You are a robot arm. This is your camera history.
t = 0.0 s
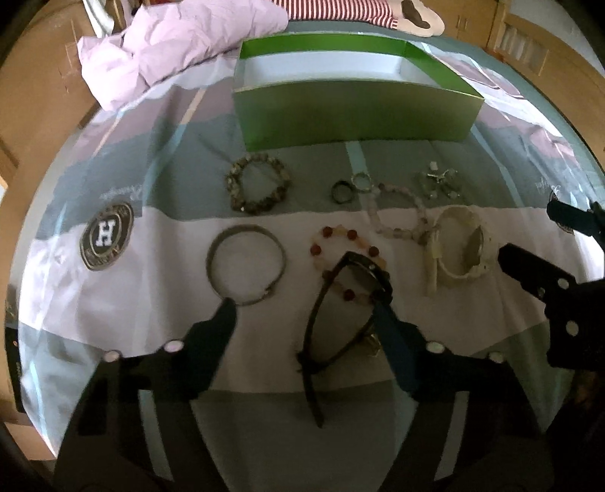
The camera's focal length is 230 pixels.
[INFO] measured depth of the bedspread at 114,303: 14.6 centimeters
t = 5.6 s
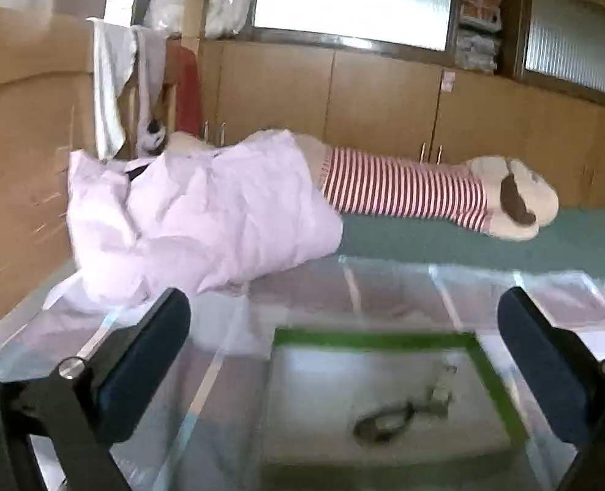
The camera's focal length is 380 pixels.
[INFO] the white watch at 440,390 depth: 42.1 centimeters
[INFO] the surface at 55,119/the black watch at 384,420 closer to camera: the black watch at 384,420
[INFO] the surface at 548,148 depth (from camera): 122.3 centimeters
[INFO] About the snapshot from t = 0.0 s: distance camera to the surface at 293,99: 17.1 centimeters
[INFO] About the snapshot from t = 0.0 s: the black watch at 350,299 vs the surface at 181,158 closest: the black watch at 350,299
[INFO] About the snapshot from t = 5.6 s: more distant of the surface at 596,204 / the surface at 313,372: the surface at 596,204
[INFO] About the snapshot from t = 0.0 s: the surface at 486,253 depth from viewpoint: 13.0 centimeters
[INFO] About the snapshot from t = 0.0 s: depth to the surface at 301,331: 14.3 centimeters
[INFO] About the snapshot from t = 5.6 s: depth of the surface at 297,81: 118.0 centimeters
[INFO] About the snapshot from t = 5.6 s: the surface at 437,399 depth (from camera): 44.3 centimeters
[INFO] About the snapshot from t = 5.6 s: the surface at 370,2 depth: 111.8 centimeters
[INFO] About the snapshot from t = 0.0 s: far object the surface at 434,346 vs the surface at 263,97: the surface at 263,97
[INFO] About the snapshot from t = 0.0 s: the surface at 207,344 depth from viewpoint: 8.0 centimeters
